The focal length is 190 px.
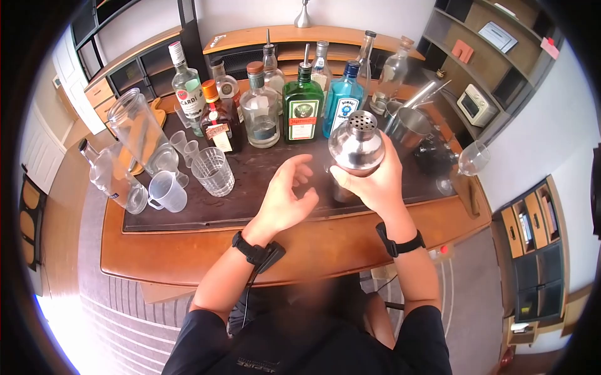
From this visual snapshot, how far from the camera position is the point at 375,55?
4.779ft

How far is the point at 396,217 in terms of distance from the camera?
0.282 m

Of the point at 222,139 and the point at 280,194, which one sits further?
the point at 222,139

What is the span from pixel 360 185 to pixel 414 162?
40.2 cm

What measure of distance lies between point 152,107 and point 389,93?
3.011 feet

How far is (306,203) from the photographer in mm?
294

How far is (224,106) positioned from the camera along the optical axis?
381 mm

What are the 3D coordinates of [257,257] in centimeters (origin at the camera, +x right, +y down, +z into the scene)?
(-9.3, 11.3, 30.1)

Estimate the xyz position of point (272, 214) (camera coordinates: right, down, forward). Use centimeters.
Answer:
(-6.1, 3.8, 28.9)

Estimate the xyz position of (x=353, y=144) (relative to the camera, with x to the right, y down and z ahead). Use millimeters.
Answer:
(55, -62, 252)

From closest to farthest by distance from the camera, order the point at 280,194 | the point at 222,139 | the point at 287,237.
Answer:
1. the point at 280,194
2. the point at 287,237
3. the point at 222,139

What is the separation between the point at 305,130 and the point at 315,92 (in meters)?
0.110

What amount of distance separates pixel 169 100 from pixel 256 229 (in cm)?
73.4

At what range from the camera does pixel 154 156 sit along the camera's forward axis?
15.91 inches

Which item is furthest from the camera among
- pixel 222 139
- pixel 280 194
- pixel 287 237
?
pixel 222 139

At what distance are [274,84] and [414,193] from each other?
544 millimetres

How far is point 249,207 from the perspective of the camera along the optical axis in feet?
1.398

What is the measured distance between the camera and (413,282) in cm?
28.5

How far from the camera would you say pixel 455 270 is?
1062 millimetres

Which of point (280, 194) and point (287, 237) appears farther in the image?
point (287, 237)

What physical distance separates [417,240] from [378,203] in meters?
0.109

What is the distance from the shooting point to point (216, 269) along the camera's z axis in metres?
0.281
